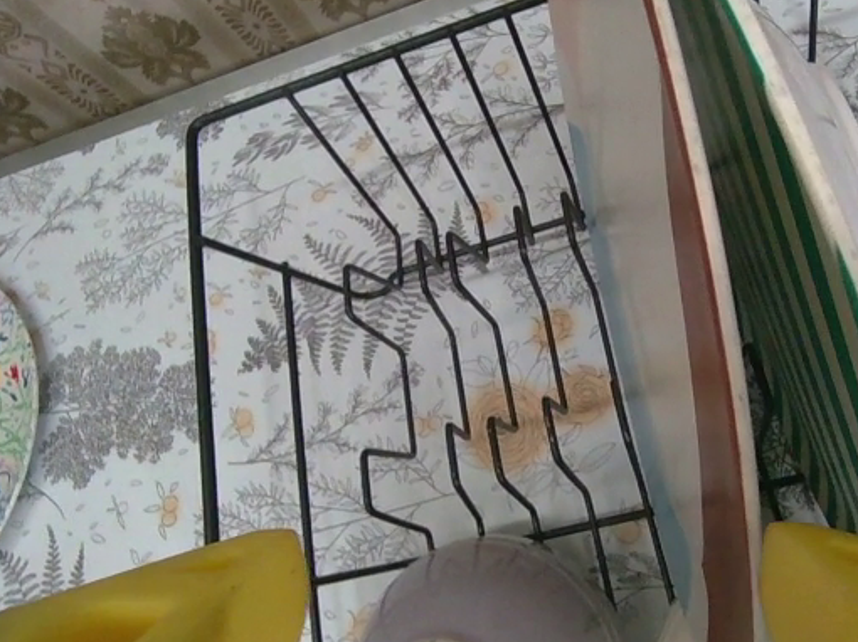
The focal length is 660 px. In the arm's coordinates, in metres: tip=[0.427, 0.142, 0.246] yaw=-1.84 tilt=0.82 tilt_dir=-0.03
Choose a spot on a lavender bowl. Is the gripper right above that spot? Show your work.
Lavender bowl: pixel (483, 626)
Going straight down, the gripper lands at: (652, 548)
Offset right in the image ≈ -0.054 m
Offset up in the image ≈ -0.024 m
Image right, in the arm's axes = (cos(yaw), sin(yaw)) = (cos(-1.84), sin(-1.84)) = (-0.266, -0.964)
Image up, in the arm's axes = (-sin(yaw), cos(yaw)) = (0.964, -0.266)
Move = offset right * image right + offset up * image up = -0.054 * (-0.266, -0.964) + (-0.024) * (0.964, -0.266) = (-0.009, 0.058) m
New position = tip + move = (0.427, 0.142) + (-0.009, 0.058) = (0.418, 0.200) m
Length of the move = sqrt((-0.009)^2 + 0.058^2) = 0.059 m
Lined up (within 0.02 m)? 0.059 >= 0.02, so no
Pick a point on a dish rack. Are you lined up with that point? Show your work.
Dish rack: pixel (431, 257)
Going straight down, the gripper lands at: (652, 548)
Offset right in the image ≈ -0.099 m
Offset up in the image ≈ 0.145 m
Image right, in the arm's axes = (cos(yaw), sin(yaw)) = (cos(-1.84), sin(-1.84)) = (-0.266, -0.964)
Image up, in the arm's axes = (-sin(yaw), cos(yaw)) = (0.964, -0.266)
Move = offset right * image right + offset up * image up = -0.099 * (-0.266, -0.964) + 0.145 * (0.964, -0.266) = (0.166, 0.057) m
New position = tip + move = (0.427, 0.142) + (0.166, 0.057) = (0.593, 0.199) m
Length of the move = sqrt(0.166^2 + 0.057^2) = 0.176 m
Lined up (within 0.02 m)? 0.176 >= 0.02, so no
